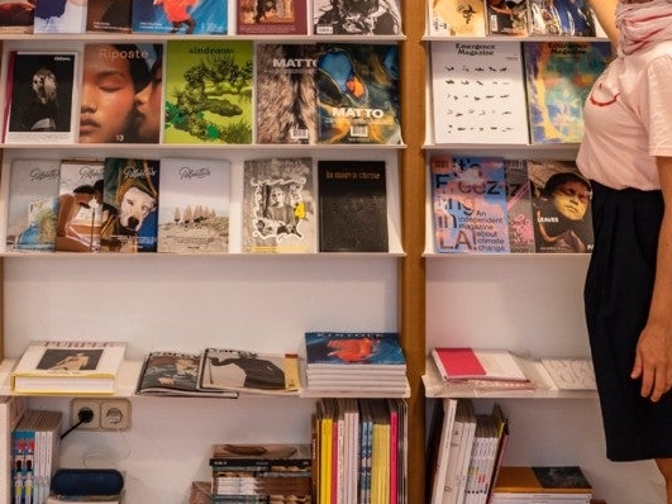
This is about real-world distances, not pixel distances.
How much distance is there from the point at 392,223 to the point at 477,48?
52cm

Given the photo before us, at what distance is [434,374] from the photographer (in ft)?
11.6

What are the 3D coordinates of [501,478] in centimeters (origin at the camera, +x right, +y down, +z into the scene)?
(44, 60, 360)

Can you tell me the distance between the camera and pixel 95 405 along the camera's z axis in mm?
3593

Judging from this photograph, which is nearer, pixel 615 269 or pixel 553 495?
pixel 615 269

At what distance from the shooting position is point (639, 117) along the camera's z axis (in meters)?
2.81

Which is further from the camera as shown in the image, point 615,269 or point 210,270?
point 210,270

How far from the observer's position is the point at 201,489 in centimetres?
357

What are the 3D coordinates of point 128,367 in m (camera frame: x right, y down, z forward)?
(-0.55, 0.31, 3.53)

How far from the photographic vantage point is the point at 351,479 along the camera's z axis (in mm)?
3481

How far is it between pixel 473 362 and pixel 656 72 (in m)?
1.07

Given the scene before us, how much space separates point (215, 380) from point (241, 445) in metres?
0.30

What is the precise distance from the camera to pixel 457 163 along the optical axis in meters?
3.58

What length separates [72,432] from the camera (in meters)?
3.61

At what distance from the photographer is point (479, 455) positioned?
346cm

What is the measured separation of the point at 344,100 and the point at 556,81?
56 cm

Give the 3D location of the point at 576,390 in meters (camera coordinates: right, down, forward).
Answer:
(0.60, 0.34, 3.40)

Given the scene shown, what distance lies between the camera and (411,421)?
11.5 ft

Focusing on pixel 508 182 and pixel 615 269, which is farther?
pixel 508 182

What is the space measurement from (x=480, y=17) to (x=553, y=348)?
93cm

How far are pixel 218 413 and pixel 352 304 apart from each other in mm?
472
